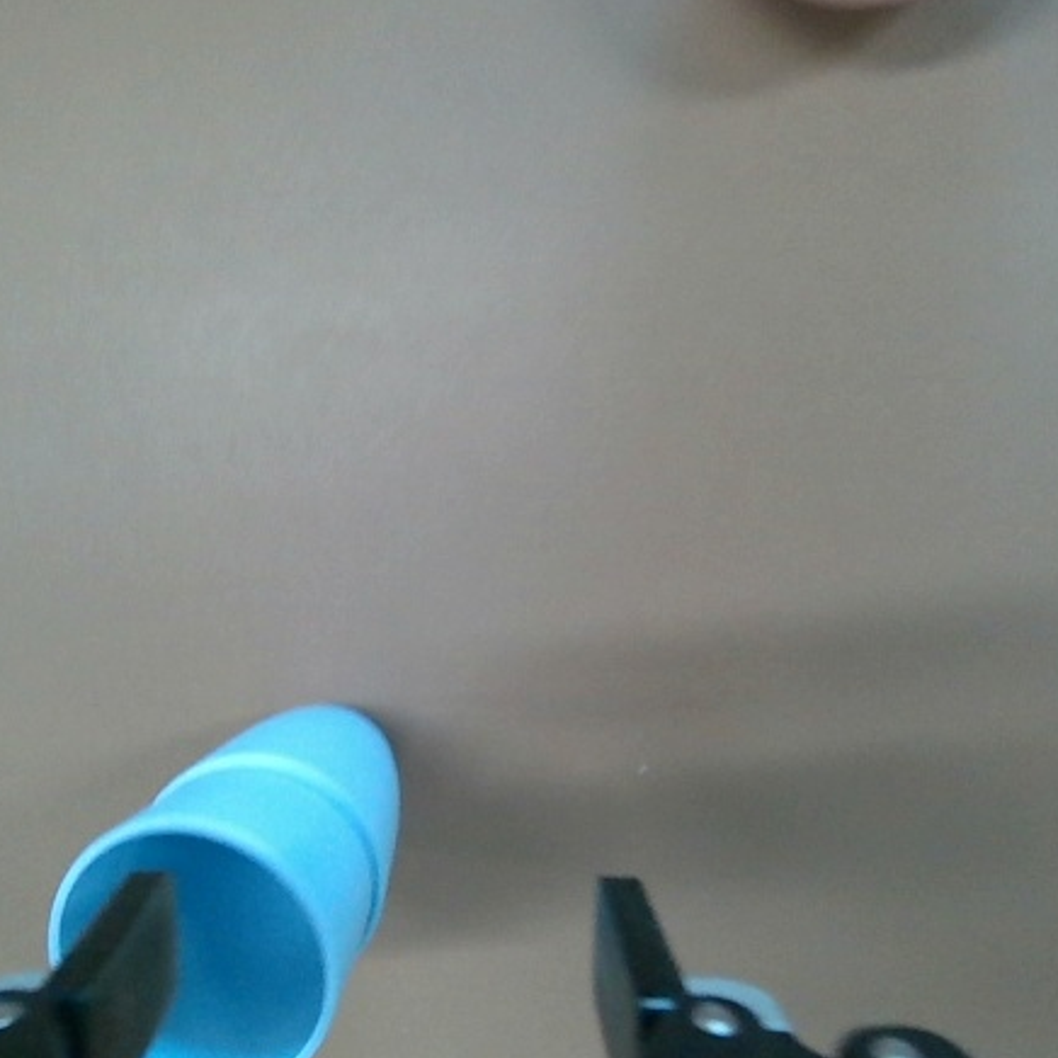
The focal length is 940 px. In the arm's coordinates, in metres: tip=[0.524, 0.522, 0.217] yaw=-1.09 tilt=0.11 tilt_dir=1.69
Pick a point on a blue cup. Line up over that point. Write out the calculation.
Blue cup: at (272, 838)
Where the gripper would land: (476, 680)
Gap right in the image ~ -0.040 m
Gap up in the image ~ -0.009 m
Image right, in the arm's axes = (cos(yaw), sin(yaw)) = (cos(-1.09), sin(-1.09)) = (0.462, -0.887)
Image up, in the arm's axes = (-sin(yaw), cos(yaw)) = (0.887, 0.462)
Move = gap right * image right + gap up * image up = -0.040 * (0.462, -0.887) + (-0.009) * (0.887, 0.462) = (-0.026, 0.031) m
Target = tip + move = (0.524, 0.522) + (-0.026, 0.031) = (0.498, 0.553) m
Distance to move = sqrt((-0.026)**2 + 0.031**2) = 0.040 m
Already lined up (within 0.02 m)? 0.040 >= 0.02, so no
